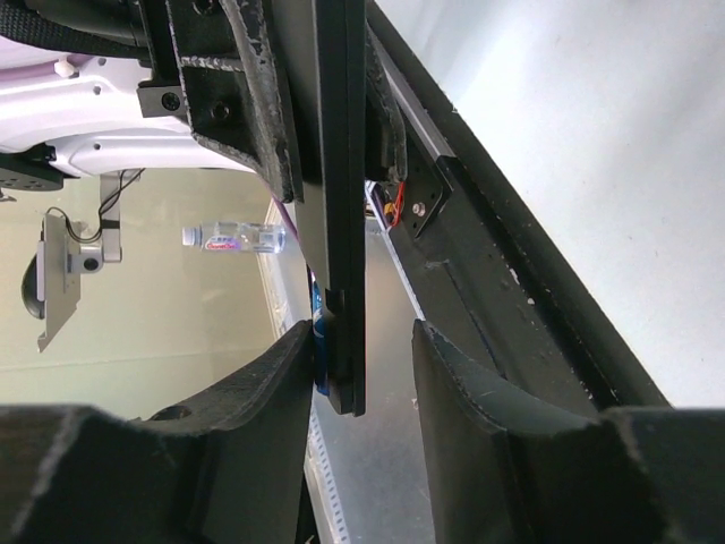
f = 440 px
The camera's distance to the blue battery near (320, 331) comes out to 0.12m.
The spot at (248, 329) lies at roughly 1.63m from the camera.
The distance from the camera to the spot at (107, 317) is 1.41m.
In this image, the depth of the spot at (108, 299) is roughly 1.41m.
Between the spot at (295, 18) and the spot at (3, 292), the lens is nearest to the spot at (295, 18).
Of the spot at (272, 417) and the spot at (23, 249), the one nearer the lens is the spot at (272, 417).
